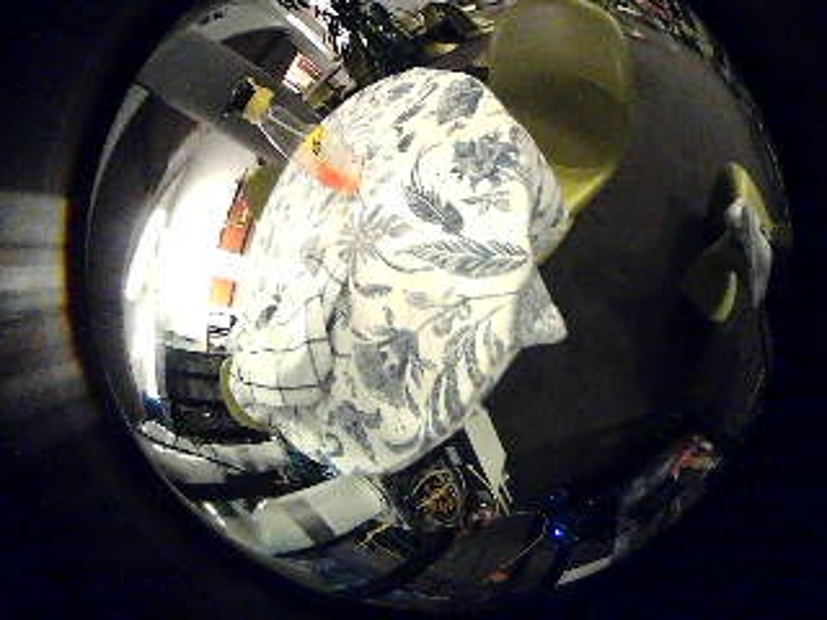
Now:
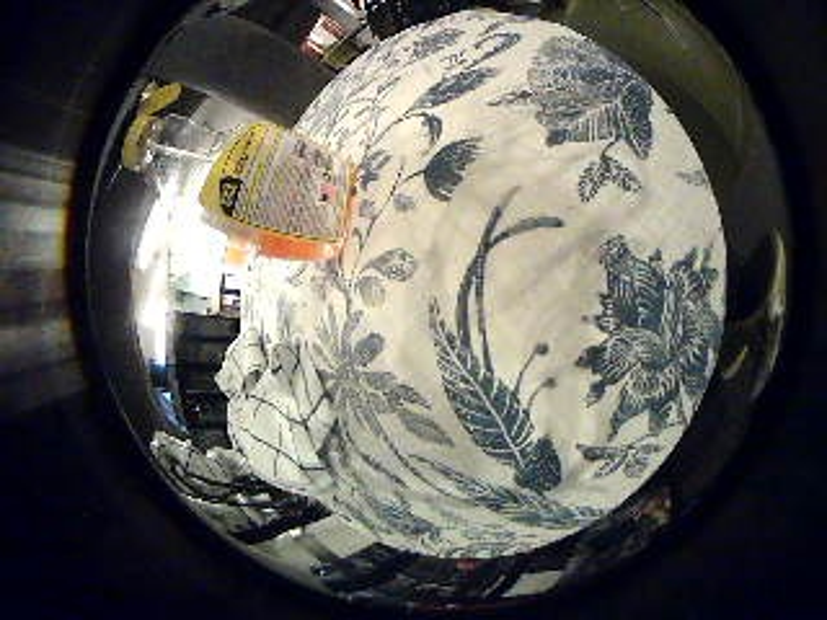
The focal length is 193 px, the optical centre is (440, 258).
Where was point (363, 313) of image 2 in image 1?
[370, 202]
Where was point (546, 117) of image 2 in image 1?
[440, 118]
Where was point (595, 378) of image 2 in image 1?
[457, 175]
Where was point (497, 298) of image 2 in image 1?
[423, 168]
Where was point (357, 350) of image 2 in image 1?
[367, 218]
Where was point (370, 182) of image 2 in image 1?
[373, 156]
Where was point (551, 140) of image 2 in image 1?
[440, 124]
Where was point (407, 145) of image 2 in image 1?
[389, 140]
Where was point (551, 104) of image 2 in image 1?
[442, 113]
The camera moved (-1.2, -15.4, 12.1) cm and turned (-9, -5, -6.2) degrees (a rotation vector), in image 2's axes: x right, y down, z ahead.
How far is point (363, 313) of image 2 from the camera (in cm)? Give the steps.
Same point in image 1: (370, 202)
Lens distortion: small
Without the rotation = (370, 202) rotated by (9, 5, 6.2) degrees = (393, 163)
Parallax in y = 163 - 313 = -150 px
Pixels from centre = 163 - 258 = -95 px
Depth = (focal length · move down - pixels from centre · move ahead) / parallax = (193 · (-15.4) - (-95) · 12.1) / (-150) = (-2972.2 - (-1149.5)) / (-150) = -1822.7 / (-150) = 12.2 cm
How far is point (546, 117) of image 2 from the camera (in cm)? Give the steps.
Same point in image 1: (440, 118)
Lens distortion: too large to triangulate
Depth ≈ 7.4 cm
